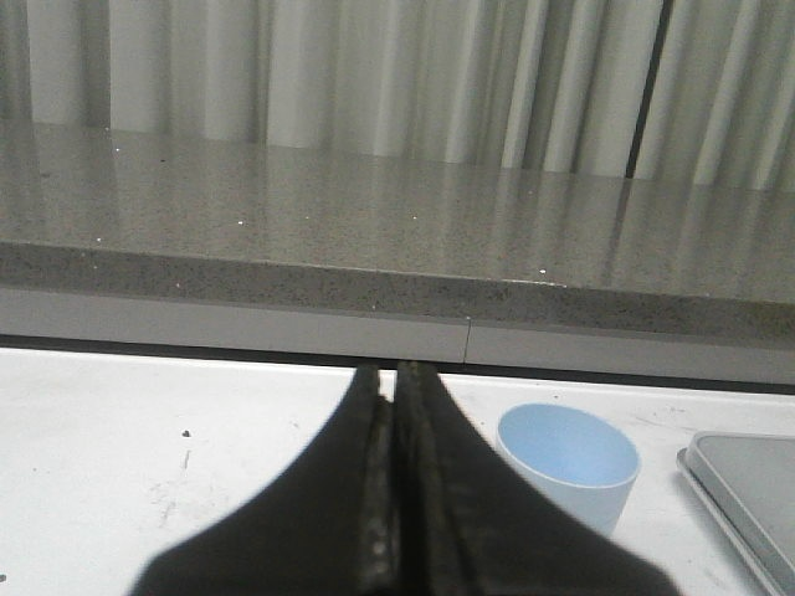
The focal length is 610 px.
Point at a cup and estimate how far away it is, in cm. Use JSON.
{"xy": [580, 462], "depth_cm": 36.6}
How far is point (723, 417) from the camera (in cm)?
53.5
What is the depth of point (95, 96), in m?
1.094
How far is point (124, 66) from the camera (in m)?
1.045
